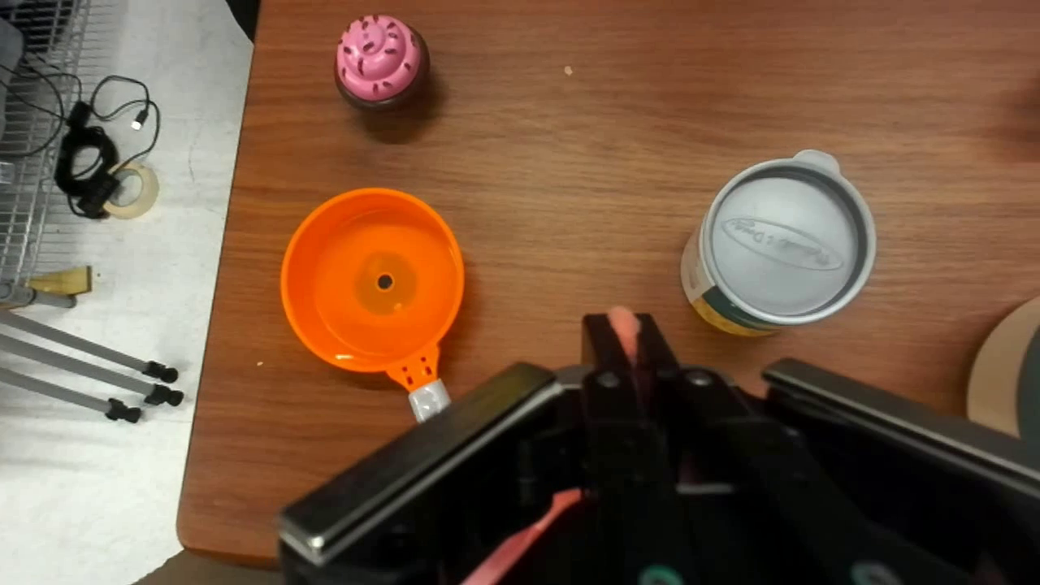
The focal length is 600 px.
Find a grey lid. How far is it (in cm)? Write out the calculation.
Location: (784, 244)
Endpoints: (721, 289), (858, 192)
Span in pixels = sqrt((858 - 721)^2 + (289 - 192)^2) = 168 px
Actual span ≈ 6.6 cm
Depth = focal length * actual span / span in pixels = 600 * 6.6 / 168 = 23.6 cm
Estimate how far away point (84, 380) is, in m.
1.074
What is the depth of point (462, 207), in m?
0.319
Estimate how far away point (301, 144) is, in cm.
33.8
